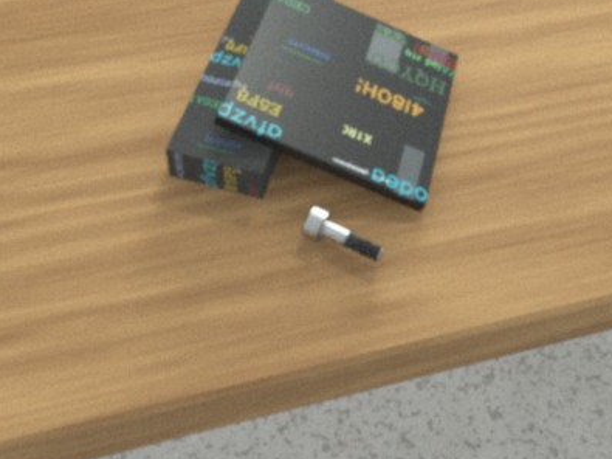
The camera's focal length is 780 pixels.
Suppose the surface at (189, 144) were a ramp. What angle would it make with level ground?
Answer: 0 deg
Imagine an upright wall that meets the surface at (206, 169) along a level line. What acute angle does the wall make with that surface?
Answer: 0 deg
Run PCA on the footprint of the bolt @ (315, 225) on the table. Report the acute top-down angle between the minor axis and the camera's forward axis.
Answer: 29 deg
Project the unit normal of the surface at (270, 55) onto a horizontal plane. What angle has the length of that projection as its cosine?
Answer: 74 deg
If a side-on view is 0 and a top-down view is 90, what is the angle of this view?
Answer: 57 deg
